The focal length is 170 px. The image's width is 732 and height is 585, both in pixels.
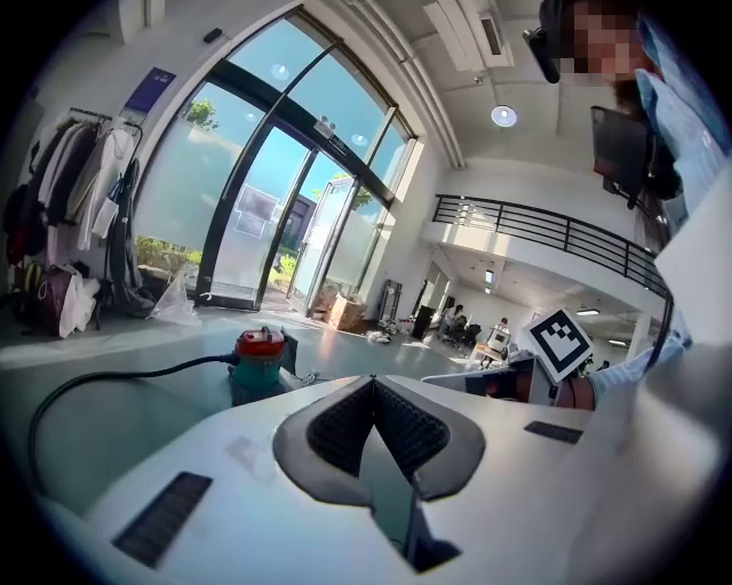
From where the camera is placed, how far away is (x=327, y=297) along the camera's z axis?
300.0 cm

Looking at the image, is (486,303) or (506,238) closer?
(506,238)

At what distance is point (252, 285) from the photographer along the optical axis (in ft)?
6.63

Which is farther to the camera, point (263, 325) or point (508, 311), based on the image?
point (508, 311)

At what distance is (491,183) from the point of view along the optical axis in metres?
3.35

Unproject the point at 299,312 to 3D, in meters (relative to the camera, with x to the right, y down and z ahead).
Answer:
(-1.213, 0.364, 2.811)

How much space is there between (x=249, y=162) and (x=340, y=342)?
2.54m

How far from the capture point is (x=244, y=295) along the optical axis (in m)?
1.98

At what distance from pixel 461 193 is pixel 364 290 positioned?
347.6cm

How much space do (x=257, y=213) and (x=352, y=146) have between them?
189.9 cm

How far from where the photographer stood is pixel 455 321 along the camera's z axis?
21.372 feet

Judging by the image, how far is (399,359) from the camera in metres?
2.50

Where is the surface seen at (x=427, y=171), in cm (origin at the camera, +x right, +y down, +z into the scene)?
(133.0, -280.6, 349.1)

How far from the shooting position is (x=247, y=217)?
1714 mm

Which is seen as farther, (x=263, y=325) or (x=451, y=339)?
(x=451, y=339)

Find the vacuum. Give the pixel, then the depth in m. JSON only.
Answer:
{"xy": [261, 358], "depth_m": 0.867}

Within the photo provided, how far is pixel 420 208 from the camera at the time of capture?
12.271 feet

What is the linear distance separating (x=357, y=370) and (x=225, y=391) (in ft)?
4.14
